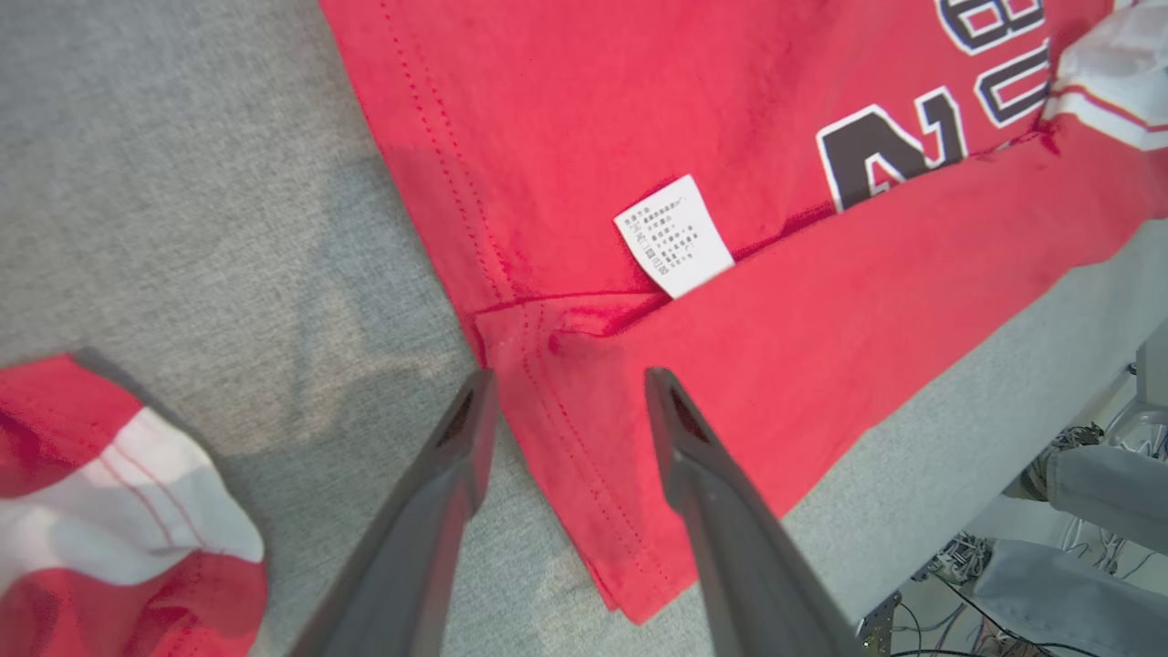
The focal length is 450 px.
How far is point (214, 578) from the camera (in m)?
0.105
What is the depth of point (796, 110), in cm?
14.3
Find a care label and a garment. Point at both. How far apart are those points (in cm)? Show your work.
Care label: pixel (667, 229), depth ~ 13.2 cm
Garment: pixel (553, 106), depth ~ 11.9 cm
Offset in the image plane ~ 4.4 cm
Depth offset = 13.2 - 11.9 = 1.3 cm
Total distance = sqrt(offset in the image plane**2 + depth offset**2) = sqrt(4.4**2 + 1.3**2) = 4.6 cm
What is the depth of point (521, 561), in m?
0.140
